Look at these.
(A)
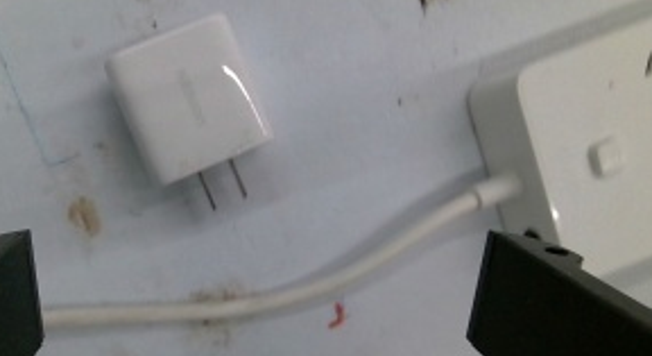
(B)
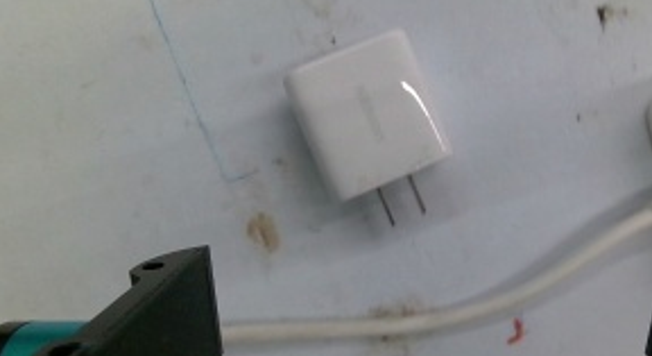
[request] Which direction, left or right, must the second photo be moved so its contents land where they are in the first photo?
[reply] Left
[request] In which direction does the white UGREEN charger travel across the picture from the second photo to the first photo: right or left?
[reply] Left
